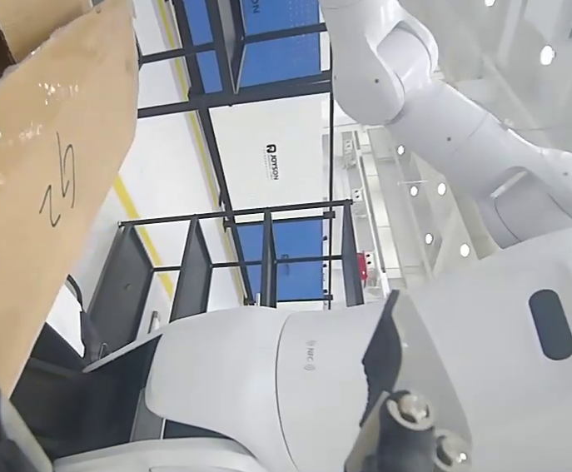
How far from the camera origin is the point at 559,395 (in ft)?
1.142

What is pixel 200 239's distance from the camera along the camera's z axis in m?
1.839

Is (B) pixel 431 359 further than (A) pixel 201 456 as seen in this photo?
No

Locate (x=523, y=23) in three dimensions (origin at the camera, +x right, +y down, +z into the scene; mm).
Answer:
(2367, -2130, 4661)

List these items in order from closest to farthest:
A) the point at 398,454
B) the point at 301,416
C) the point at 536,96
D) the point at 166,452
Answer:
the point at 398,454 → the point at 301,416 → the point at 166,452 → the point at 536,96

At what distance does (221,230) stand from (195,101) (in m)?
2.759

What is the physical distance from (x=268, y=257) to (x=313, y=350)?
1.167 meters

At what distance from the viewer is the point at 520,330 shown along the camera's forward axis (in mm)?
395

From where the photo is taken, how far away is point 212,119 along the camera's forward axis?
334.2cm

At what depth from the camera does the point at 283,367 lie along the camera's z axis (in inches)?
18.44

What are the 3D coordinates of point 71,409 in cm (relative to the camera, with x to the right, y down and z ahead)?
(-41.8, 34.1, 69.2)

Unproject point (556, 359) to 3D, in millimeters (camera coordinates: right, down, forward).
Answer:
(224, 103, 365)

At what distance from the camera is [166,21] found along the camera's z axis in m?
2.874

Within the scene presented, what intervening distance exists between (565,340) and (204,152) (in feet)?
11.365

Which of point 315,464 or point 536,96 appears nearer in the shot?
point 315,464

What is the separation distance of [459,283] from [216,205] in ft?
11.497

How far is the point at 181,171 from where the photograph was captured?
2.959m

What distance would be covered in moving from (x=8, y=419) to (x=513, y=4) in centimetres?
563.8

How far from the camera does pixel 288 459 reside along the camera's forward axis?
45.9 centimetres

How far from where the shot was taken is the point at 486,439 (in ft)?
1.195

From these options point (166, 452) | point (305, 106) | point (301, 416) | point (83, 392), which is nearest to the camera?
point (301, 416)

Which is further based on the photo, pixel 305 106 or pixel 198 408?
pixel 305 106

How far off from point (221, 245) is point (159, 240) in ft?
4.589
